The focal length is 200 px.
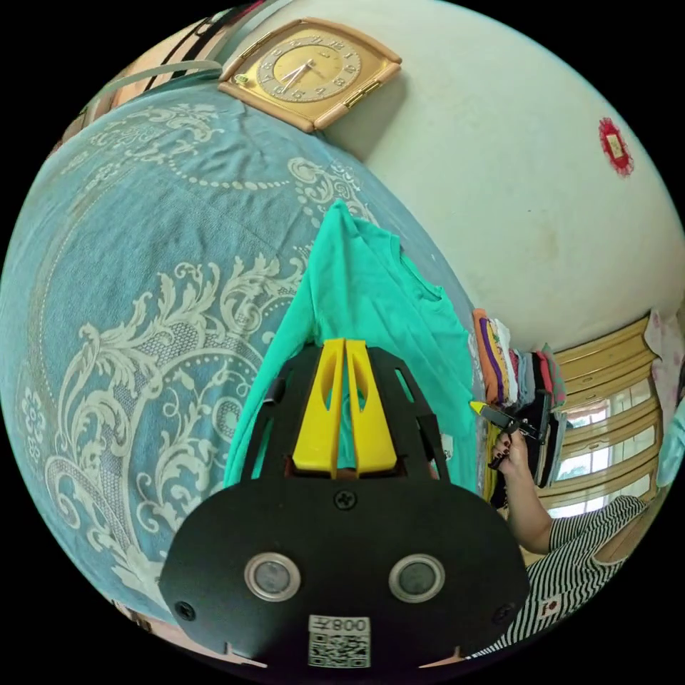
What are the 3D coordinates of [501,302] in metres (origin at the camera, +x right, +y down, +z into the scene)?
(1.026, -0.288, 1.060)

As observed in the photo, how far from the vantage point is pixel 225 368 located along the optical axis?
0.583ft

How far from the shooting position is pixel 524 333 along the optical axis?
123.7cm

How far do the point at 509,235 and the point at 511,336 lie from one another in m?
0.949

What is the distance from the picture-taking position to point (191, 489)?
0.390 ft

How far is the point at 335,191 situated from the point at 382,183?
37.5cm

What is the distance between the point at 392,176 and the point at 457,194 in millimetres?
284

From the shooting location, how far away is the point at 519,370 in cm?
114.1

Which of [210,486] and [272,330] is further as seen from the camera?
[272,330]

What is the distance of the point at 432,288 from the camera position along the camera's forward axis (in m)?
0.596

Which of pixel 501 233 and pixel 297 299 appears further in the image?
pixel 501 233

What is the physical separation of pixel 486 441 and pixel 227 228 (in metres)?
1.124

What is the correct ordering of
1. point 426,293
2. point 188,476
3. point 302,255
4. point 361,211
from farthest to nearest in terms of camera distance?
1. point 426,293
2. point 361,211
3. point 302,255
4. point 188,476

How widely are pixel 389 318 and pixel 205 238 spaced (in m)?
0.328

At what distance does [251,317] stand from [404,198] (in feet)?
2.715

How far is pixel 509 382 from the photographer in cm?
77.5

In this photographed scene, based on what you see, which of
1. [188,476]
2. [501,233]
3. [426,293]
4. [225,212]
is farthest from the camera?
[501,233]

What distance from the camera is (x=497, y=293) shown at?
1.004 meters

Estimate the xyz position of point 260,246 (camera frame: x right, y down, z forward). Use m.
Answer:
(-0.115, -0.136, 0.237)

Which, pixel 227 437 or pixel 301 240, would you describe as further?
pixel 301 240

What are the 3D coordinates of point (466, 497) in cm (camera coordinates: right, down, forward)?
(3.8, 4.7, 4.5)

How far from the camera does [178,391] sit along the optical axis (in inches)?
5.55

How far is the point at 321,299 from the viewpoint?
0.259 metres
